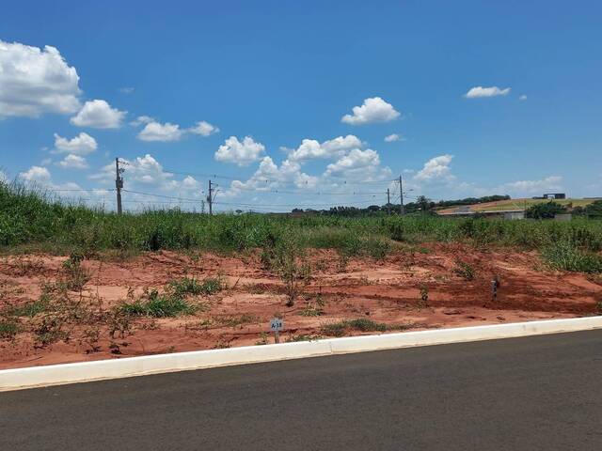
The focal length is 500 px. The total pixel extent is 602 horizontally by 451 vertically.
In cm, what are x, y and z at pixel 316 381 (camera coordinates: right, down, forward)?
(18, 185, 589)

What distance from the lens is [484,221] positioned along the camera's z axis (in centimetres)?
3325

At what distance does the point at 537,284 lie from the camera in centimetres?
1584

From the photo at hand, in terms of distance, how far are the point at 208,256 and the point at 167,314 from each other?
26.5 feet

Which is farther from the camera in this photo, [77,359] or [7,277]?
[7,277]

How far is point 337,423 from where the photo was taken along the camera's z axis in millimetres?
4543

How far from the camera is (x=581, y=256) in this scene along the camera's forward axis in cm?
1961

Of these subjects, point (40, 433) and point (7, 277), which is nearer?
point (40, 433)

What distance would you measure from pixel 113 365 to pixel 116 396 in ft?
2.95

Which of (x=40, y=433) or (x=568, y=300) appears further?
(x=568, y=300)

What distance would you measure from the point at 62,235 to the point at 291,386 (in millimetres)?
13734

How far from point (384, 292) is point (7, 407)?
10090mm

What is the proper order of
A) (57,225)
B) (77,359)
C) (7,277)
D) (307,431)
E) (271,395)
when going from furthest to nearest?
(57,225), (7,277), (77,359), (271,395), (307,431)

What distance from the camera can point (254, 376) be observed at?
6.14 metres

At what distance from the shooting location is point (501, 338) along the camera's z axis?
8367 millimetres

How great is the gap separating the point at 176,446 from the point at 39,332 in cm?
572

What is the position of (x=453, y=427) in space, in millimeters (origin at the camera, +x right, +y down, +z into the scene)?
(1361, 1796, 4422)

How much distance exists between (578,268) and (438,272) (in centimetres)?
546

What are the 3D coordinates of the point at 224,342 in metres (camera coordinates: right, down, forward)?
(-1.25, 1.91, 8.12)

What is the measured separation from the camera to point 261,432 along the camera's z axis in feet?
14.3

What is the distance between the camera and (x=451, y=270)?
726 inches

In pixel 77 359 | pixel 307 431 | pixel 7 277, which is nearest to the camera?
pixel 307 431

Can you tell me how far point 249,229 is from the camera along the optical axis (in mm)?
21938
